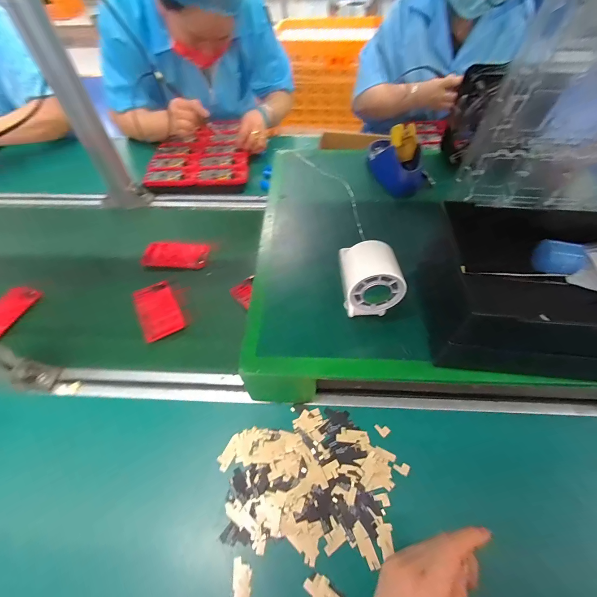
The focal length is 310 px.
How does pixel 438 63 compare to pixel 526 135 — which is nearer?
pixel 526 135

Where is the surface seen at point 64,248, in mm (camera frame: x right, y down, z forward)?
(-469, -100, 613)

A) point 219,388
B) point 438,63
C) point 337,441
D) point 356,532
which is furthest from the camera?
point 438,63

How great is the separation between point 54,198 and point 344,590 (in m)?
0.92

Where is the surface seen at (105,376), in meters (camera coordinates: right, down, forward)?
(-0.291, 0.118, 0.463)

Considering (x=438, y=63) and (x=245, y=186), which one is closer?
(x=245, y=186)

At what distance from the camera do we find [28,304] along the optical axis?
53.5 centimetres

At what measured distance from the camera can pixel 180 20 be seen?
2.093 ft

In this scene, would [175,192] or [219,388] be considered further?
[175,192]

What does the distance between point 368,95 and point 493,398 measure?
88.9 cm

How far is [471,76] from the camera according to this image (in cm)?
50.8

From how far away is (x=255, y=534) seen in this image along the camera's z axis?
0.35m

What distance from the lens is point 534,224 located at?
16.51 inches

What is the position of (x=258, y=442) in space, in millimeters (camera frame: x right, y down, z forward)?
(-53, 189, 404)

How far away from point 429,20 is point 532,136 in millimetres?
761

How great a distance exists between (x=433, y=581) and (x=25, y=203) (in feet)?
3.15

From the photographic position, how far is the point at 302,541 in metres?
0.34

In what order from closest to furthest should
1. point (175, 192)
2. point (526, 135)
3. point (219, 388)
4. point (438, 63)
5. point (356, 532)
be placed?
point (526, 135) → point (356, 532) → point (219, 388) → point (175, 192) → point (438, 63)

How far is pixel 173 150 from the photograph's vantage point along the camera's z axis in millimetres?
824

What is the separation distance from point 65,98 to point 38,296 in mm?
353

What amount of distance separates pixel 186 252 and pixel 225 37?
0.50m

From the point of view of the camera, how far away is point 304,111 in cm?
156.2

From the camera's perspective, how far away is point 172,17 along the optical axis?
63.9 cm
